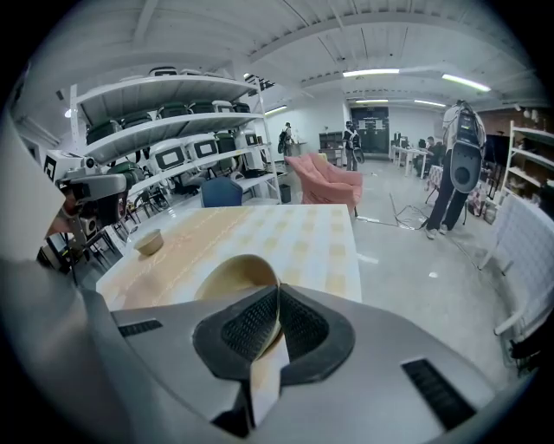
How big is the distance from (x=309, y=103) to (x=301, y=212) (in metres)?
5.553

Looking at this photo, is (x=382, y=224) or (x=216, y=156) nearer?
(x=216, y=156)

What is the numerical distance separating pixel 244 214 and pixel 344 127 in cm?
523.6

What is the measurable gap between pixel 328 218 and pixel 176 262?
0.426 metres

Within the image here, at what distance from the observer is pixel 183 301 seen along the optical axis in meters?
0.189

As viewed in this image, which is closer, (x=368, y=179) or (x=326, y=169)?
(x=326, y=169)

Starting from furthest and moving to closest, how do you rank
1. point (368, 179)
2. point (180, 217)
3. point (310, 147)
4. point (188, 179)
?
point (310, 147) > point (368, 179) > point (188, 179) > point (180, 217)

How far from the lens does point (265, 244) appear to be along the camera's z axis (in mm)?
295

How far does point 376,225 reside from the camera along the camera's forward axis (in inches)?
55.18

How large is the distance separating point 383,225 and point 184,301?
1896mm

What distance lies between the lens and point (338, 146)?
13.722 feet

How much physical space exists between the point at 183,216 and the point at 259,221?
1.601 ft

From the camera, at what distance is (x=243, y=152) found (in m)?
1.409

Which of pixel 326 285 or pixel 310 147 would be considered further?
pixel 310 147

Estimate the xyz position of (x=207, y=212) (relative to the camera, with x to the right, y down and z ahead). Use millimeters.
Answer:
(-328, -36, 554)

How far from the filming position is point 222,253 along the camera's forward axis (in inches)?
11.57

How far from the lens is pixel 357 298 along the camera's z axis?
15.3 centimetres

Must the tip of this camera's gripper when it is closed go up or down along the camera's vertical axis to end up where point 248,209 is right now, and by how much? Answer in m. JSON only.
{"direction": "up", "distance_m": 0.096}

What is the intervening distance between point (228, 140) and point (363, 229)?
6.323ft

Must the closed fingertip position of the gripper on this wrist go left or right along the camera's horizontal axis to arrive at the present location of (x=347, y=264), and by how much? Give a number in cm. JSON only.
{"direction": "right", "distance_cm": 12.7}

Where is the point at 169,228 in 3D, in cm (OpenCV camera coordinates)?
(-50.5, 3.5, 49.7)

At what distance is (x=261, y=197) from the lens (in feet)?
8.121

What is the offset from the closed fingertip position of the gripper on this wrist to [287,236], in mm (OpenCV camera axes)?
(28, -16, 201)

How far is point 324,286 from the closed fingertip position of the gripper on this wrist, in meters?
0.119

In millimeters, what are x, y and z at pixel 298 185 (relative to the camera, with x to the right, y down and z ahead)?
(494, -918, 3279)

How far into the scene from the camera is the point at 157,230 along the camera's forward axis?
14.63 inches

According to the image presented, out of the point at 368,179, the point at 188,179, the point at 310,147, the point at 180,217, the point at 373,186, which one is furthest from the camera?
the point at 310,147
